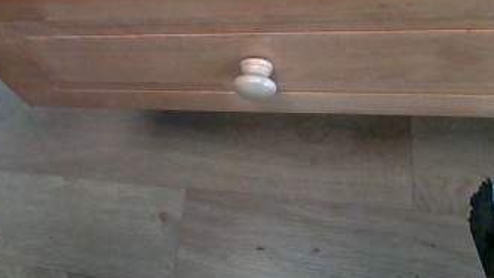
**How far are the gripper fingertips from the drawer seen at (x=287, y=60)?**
Approx. 0.242 meters.

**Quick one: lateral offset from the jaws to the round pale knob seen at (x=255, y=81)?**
0.039 meters right.

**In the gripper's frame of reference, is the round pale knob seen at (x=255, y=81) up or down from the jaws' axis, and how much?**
0.101 meters down.

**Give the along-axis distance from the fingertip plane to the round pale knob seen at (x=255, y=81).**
Approx. 0.202 meters.

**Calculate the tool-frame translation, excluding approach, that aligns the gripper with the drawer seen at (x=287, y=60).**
0.058 meters right, 0.095 meters down.

